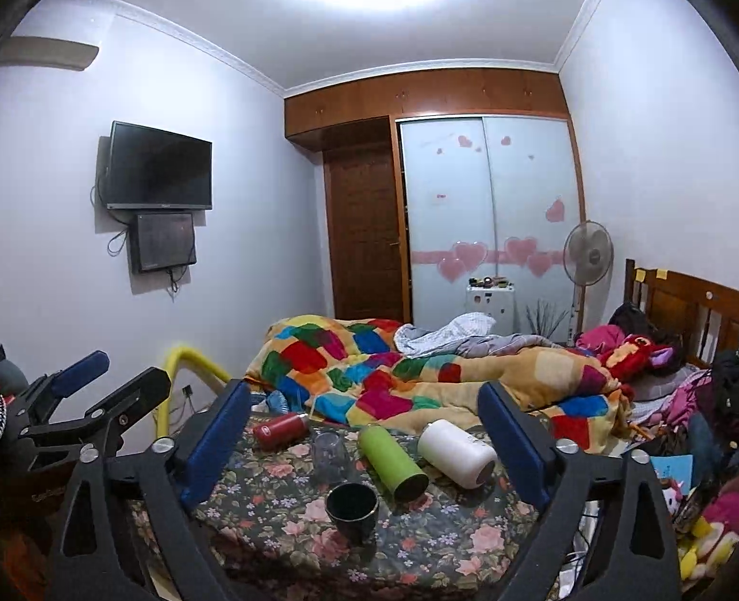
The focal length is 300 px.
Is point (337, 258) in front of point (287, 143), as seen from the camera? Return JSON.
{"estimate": false}
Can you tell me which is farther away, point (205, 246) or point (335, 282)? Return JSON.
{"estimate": "point (335, 282)"}
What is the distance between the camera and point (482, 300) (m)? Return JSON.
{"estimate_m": 1.93}
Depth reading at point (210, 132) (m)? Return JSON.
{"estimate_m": 1.49}
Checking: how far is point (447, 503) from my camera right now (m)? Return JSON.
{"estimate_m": 0.39}
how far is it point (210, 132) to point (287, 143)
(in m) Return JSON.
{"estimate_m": 1.07}
